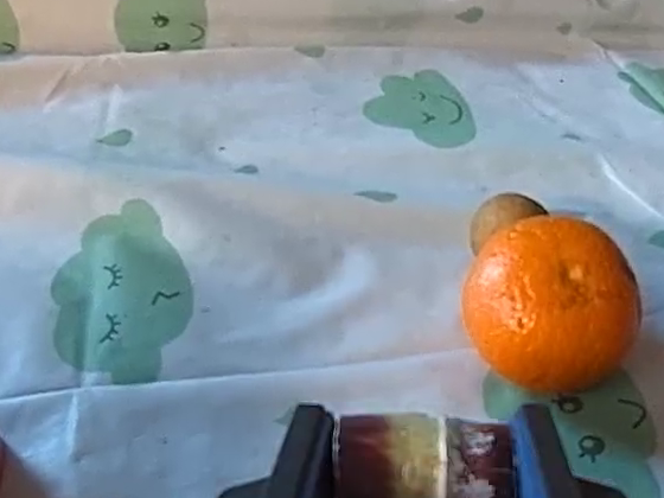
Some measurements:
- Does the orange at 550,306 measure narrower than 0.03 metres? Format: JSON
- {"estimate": false}
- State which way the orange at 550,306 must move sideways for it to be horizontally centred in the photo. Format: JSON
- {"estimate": "left"}
